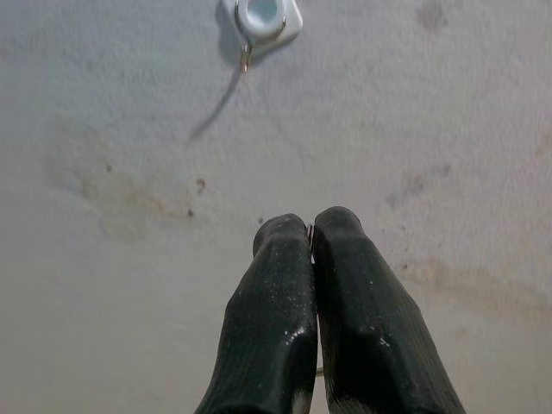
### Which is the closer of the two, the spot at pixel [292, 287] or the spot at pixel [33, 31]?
spot at pixel [292, 287]

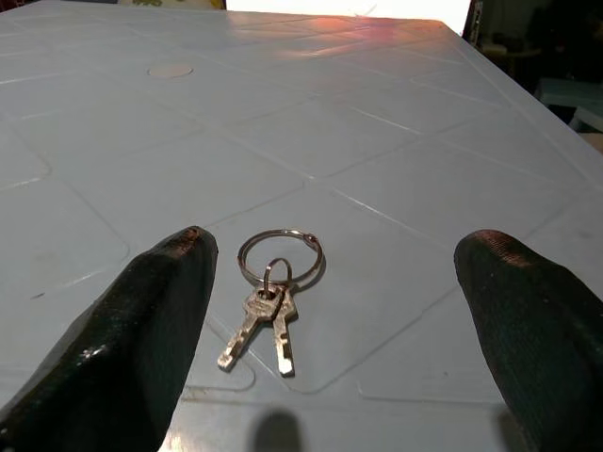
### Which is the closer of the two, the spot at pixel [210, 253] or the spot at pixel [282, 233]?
spot at pixel [210, 253]

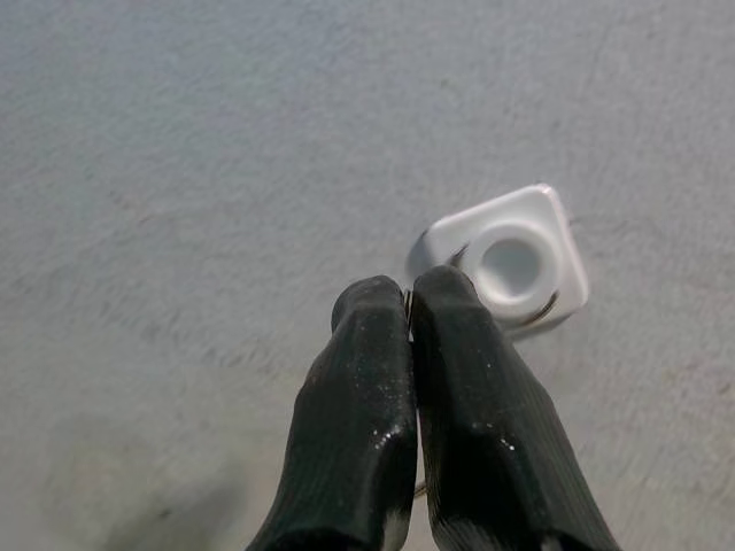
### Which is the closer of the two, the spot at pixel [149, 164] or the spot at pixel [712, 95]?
spot at pixel [712, 95]

